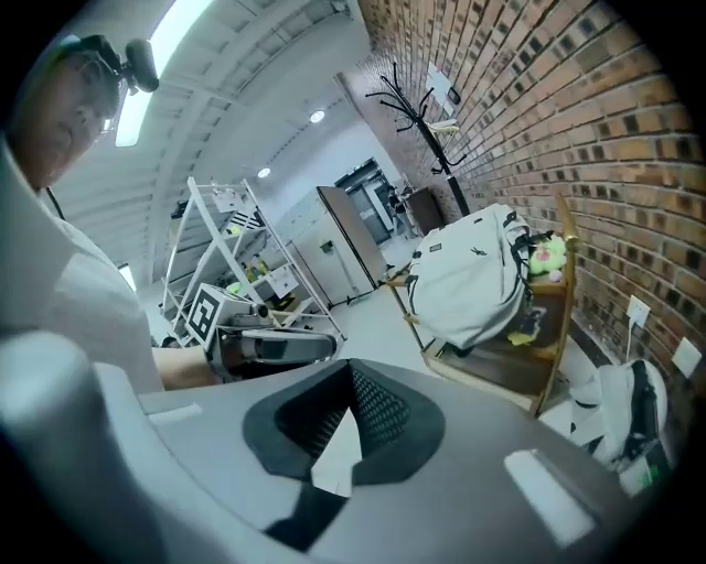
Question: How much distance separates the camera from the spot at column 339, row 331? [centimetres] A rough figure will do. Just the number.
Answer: 178

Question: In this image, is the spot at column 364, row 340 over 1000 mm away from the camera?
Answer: yes

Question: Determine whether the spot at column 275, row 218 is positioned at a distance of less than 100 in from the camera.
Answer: no

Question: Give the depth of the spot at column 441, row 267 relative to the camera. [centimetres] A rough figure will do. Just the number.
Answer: 46

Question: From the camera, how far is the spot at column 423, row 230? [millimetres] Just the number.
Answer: 2860

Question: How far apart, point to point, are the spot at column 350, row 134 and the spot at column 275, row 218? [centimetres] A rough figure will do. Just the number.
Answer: 415

